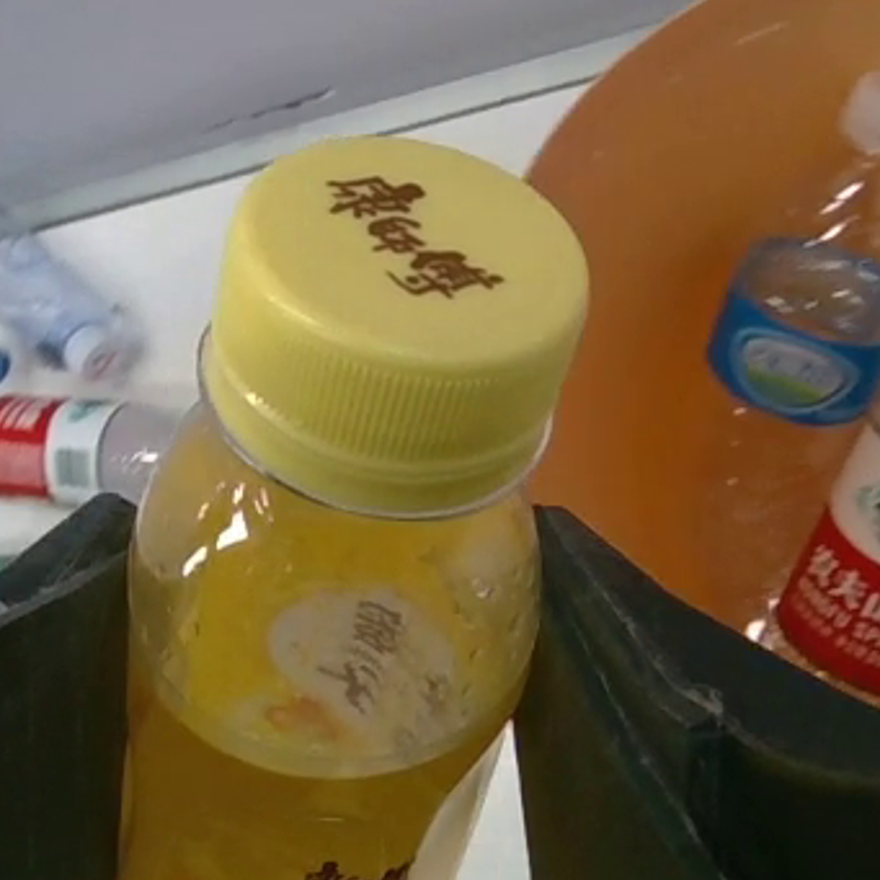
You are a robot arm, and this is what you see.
A crop window is centered on the blue label at [801, 375]. To re-center it on the yellow bottle at [336, 538], which way should it slide, right or left? left
Would `dist(the yellow cap at [398, 318]) < dist(the red label at [868, 620])` evaluate to true, with dist measured from the camera? yes
Horizontally speaking, is the yellow bottle at [336, 538] between the blue label at [801, 375] and the left edge of the image? yes
A lid slides in horizontally and hides the red label at [868, 620] only after hiding the yellow cap at [398, 318]. From which side of the image does it enter: right or left? left
